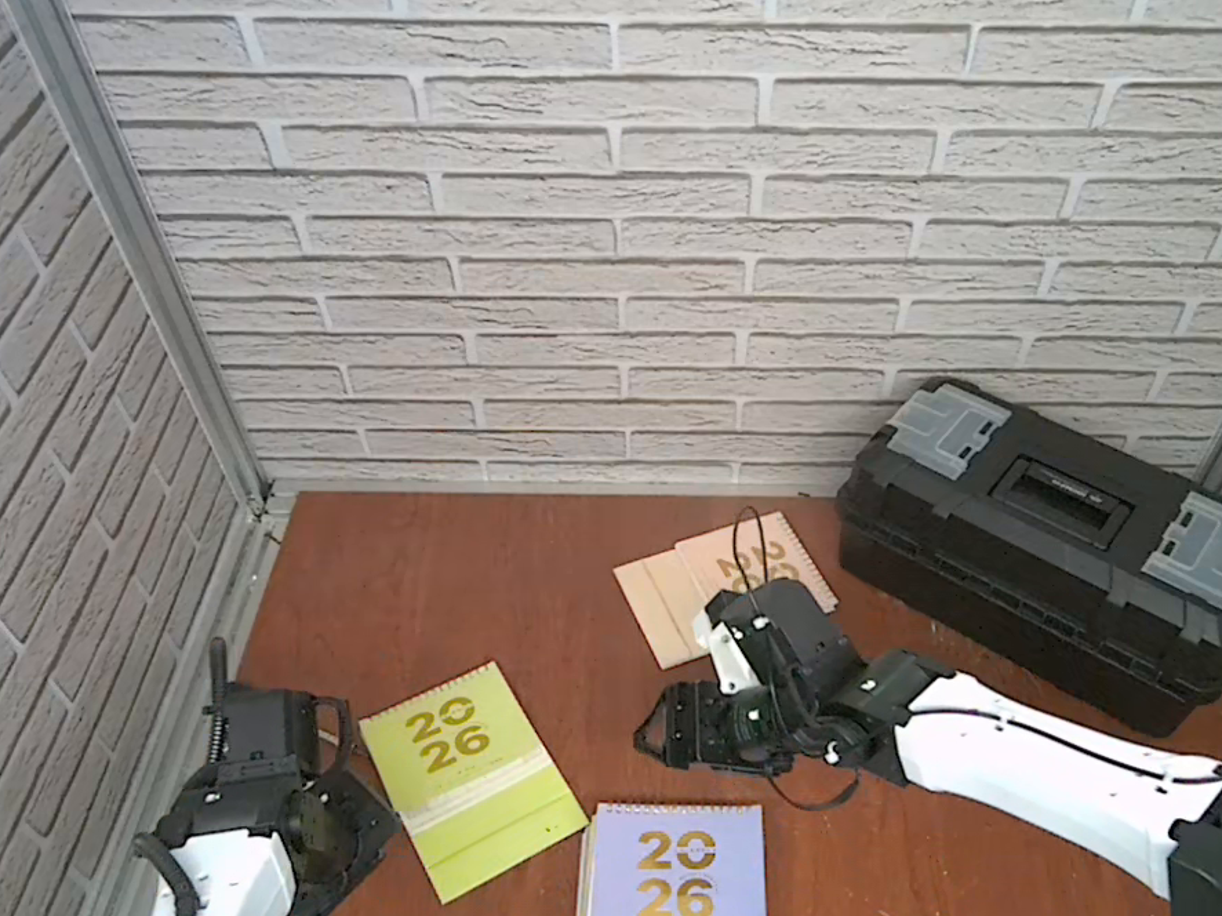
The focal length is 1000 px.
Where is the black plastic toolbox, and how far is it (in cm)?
(1123, 585), 92.8 cm
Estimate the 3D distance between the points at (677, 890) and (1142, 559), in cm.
52.7
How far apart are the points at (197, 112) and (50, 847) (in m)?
0.677
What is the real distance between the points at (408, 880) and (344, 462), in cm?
57.0
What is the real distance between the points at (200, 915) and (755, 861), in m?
0.484
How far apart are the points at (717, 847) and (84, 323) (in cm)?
75.1
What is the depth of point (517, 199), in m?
0.983
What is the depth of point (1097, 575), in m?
0.935
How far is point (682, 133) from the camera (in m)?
0.934
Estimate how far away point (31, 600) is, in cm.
84.8
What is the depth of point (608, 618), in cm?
112.3
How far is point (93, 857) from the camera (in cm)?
95.4
